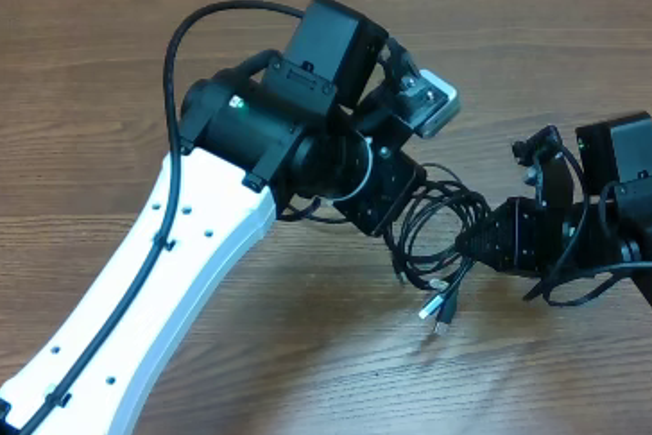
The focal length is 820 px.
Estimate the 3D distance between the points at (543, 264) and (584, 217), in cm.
5.9
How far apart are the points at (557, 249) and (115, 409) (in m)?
0.42
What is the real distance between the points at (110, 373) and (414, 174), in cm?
28.3
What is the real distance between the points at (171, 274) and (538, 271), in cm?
38.9
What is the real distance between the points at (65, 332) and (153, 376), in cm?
5.4
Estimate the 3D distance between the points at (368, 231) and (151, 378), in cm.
23.0
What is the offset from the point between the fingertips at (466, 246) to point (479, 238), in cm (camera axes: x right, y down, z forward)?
1.0, -0.7, -1.9
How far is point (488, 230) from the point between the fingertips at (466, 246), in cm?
3.9
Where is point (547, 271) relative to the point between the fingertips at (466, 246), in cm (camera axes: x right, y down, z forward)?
6.3, 2.1, -7.9
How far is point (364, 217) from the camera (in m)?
0.63
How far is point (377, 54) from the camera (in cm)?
55.8
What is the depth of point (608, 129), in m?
0.64
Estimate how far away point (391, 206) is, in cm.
62.1
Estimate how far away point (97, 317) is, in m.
0.43
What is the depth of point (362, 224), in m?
0.63
